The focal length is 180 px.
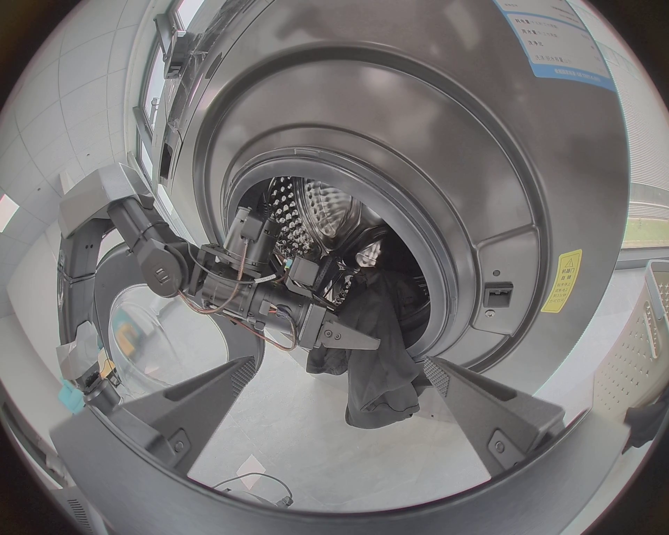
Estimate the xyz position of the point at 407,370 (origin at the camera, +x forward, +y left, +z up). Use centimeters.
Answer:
(19.5, -8.7, -12.5)

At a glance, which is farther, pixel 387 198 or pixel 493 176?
pixel 387 198

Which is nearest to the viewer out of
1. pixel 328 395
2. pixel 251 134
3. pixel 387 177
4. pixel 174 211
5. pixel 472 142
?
pixel 472 142

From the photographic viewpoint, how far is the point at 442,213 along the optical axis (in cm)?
10.1

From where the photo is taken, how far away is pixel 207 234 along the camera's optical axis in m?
0.28

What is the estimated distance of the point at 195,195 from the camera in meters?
0.22

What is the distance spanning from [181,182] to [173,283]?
187mm

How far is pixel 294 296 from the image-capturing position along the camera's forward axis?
0.20 meters

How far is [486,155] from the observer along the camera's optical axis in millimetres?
67

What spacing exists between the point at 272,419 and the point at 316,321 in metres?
0.55

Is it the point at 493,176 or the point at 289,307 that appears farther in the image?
the point at 289,307

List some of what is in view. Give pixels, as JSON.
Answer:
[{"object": "garment", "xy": [380, 376]}]

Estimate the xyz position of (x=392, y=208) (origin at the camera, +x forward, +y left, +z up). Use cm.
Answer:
(11.2, -3.7, 3.9)

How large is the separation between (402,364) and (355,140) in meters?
0.23

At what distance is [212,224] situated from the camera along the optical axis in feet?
0.90

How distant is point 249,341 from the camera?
36.8cm

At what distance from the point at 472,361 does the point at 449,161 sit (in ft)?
0.71

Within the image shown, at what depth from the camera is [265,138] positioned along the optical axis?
0.13m
